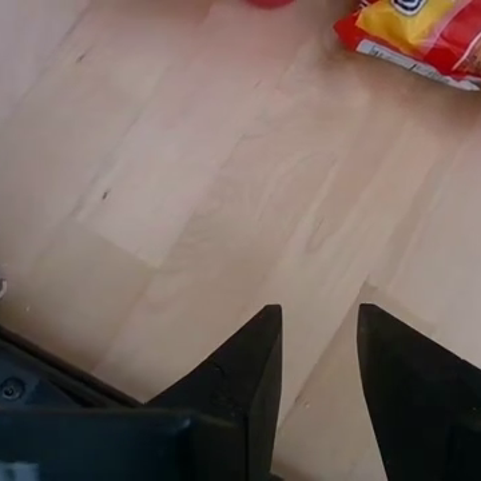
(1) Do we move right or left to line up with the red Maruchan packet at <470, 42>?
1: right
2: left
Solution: 1
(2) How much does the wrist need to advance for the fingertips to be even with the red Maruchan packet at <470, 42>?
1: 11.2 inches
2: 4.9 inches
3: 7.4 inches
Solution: 2
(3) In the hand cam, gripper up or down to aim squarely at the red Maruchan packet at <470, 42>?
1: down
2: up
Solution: 2
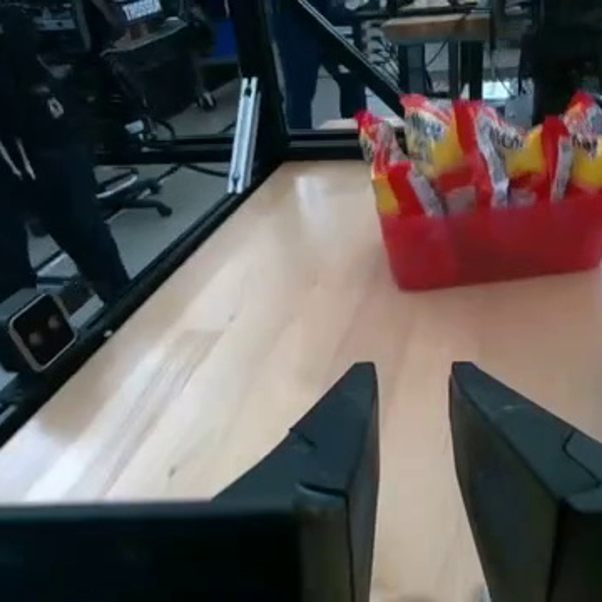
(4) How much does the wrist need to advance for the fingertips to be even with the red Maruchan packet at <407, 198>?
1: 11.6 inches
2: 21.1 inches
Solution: 1
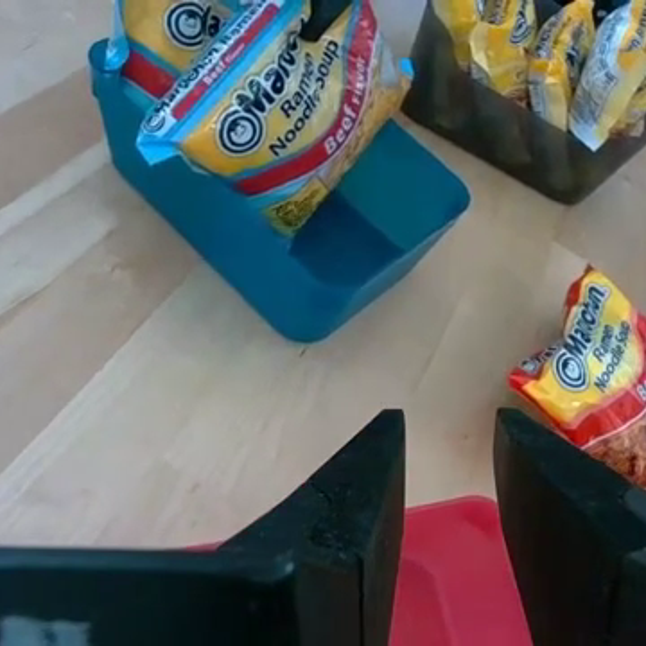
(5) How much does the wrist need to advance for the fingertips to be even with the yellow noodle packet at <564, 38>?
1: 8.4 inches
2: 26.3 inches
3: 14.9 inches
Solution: 3
